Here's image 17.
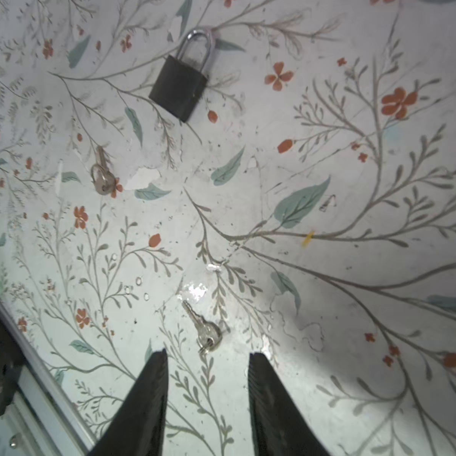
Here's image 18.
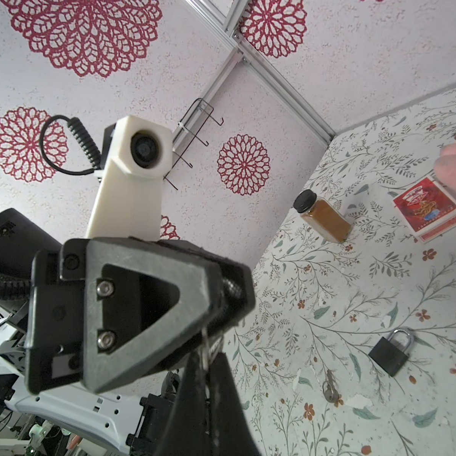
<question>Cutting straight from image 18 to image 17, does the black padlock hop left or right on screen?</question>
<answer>left</answer>
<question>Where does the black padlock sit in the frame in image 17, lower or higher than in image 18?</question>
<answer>higher</answer>
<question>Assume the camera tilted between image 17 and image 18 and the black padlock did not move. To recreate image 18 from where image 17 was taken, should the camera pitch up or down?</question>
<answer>up</answer>
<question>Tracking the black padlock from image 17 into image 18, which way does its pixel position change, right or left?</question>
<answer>right</answer>
